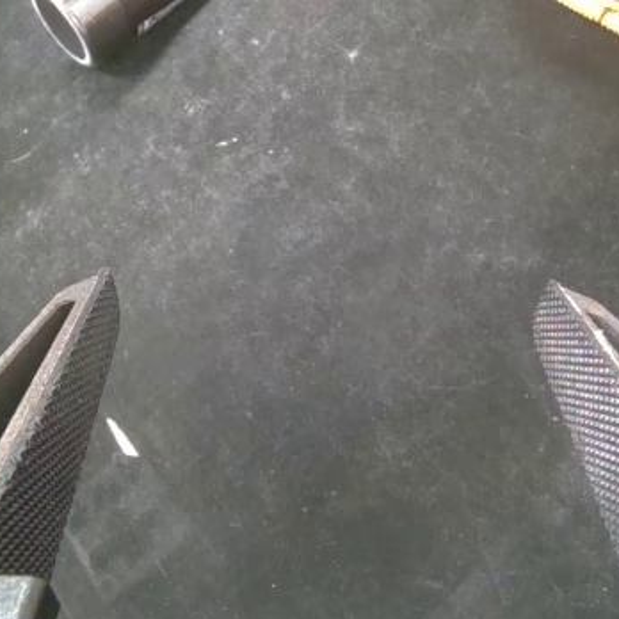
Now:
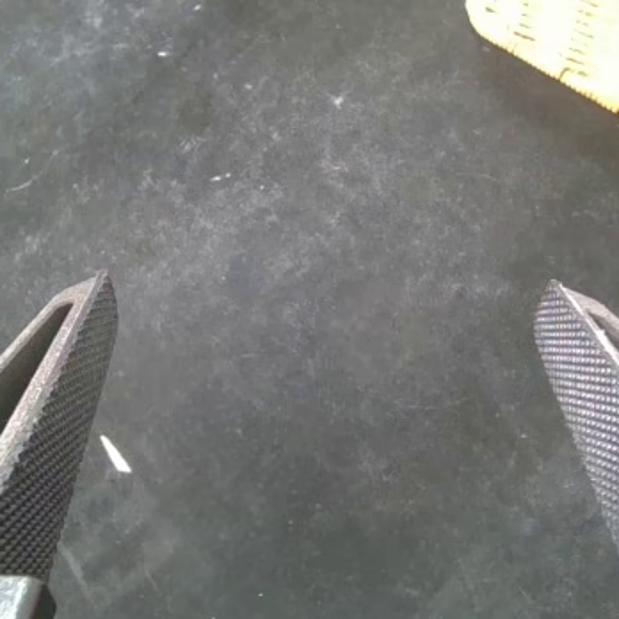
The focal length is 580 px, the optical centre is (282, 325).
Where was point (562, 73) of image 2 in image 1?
[603, 15]
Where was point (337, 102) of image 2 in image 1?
[351, 56]
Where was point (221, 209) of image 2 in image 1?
[228, 176]
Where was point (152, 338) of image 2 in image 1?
[157, 316]
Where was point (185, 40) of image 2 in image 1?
out of view
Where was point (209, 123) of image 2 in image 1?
[214, 83]
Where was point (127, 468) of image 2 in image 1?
[134, 452]
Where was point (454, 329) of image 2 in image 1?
[479, 303]
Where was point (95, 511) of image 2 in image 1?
[102, 496]
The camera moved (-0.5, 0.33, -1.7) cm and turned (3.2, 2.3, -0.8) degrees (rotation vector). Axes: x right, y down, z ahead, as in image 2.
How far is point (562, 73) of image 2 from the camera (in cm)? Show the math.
In image 1: (603, 15)
Lens distortion: small
With the camera's turn undone = (603, 15) rotated by (-3.2, -2.3, 0.8) degrees = (569, 65)
Shift in y = 65 − 73 = -8 px, too small to triangulate
Depth ≈ 27.4 cm
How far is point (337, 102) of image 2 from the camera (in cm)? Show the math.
In image 1: (351, 56)
Lens distortion: small
With the camera's turn undone = (351, 56) rotated by (-3.2, -2.3, 0.8) degrees = (330, 96)
Shift in x = 330 − 337 = -7 px, too small to triangulate
Depth ≈ 30.6 cm
